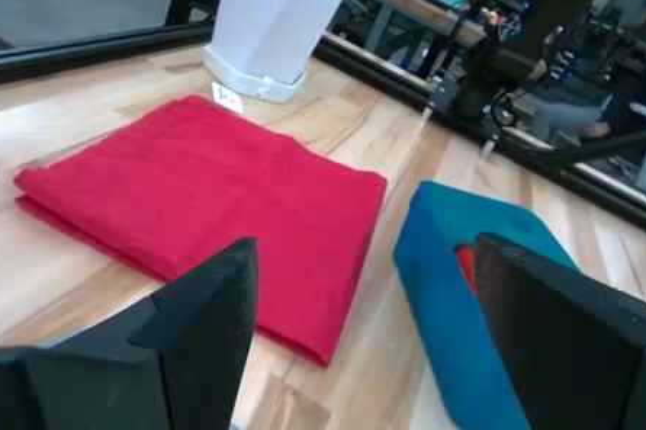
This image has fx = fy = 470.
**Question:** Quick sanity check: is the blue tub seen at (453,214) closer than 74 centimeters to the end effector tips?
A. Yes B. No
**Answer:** A

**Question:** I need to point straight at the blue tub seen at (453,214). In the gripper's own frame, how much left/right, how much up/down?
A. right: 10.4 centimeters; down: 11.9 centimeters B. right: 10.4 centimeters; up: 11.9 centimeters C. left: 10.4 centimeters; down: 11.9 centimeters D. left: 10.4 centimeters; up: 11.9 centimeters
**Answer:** A

